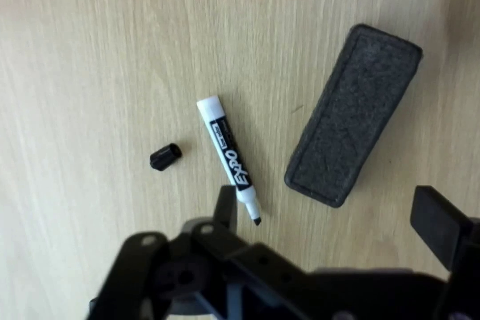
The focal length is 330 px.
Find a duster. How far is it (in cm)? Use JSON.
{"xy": [352, 118], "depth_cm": 21.5}
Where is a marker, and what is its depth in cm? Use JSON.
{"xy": [229, 153], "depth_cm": 26.8}
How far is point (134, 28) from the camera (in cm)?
27.6
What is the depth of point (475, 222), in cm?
12.2
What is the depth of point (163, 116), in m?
0.292
